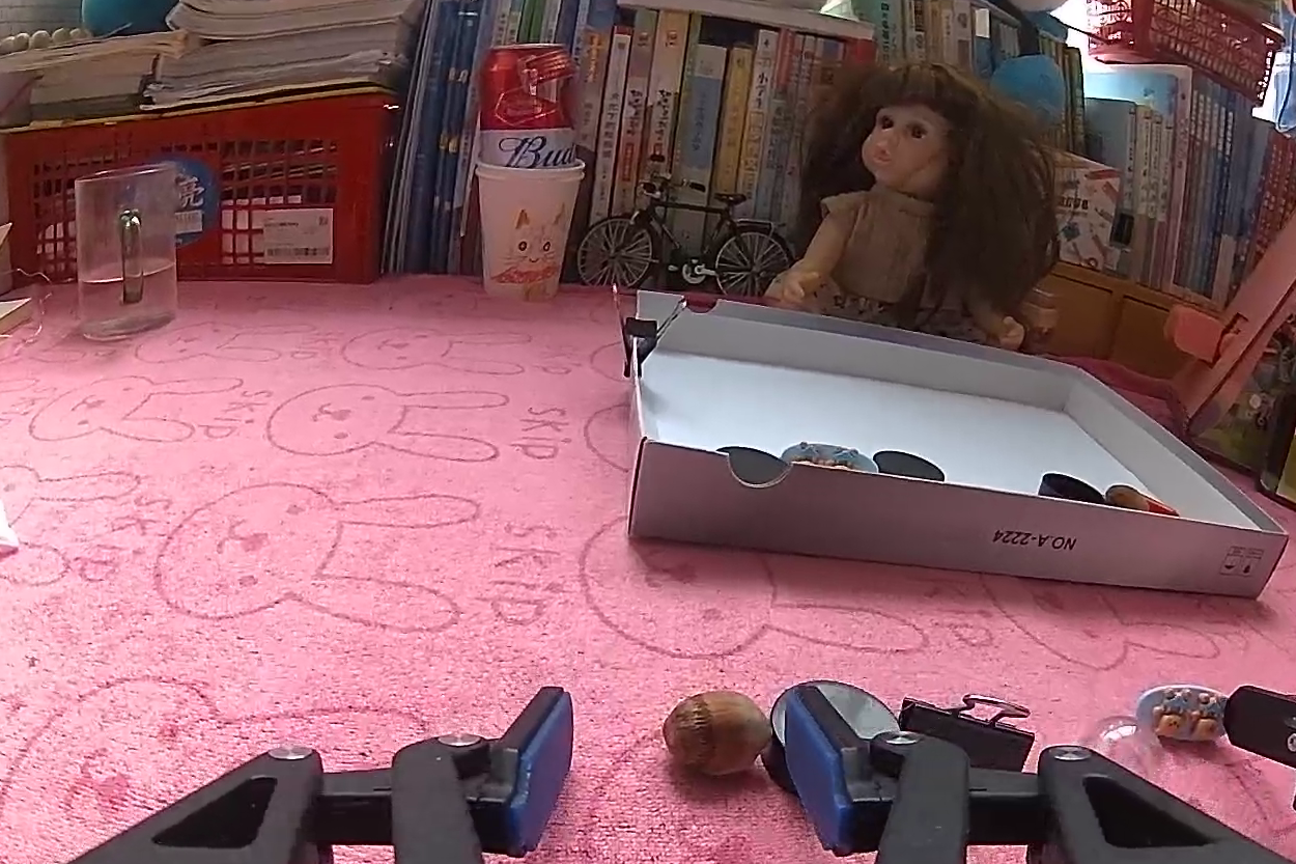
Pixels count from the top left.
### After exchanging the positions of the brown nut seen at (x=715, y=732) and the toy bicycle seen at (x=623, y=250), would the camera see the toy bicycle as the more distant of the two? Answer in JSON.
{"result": "no"}

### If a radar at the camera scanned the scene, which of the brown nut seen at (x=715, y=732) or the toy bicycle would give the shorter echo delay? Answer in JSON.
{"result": "the brown nut"}

